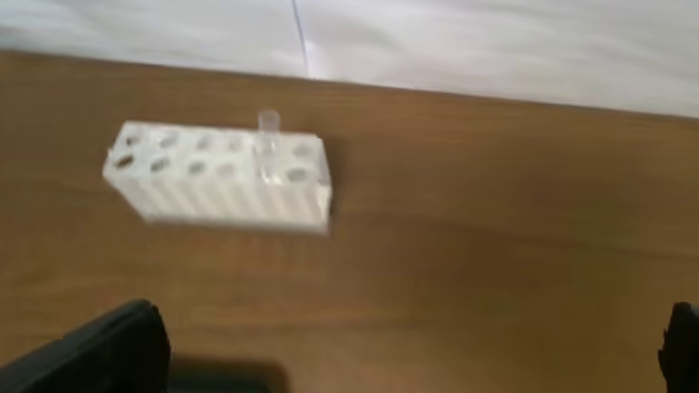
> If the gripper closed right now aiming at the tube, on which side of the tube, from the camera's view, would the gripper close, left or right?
right
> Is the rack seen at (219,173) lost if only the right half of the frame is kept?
yes
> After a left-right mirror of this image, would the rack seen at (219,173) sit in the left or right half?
right
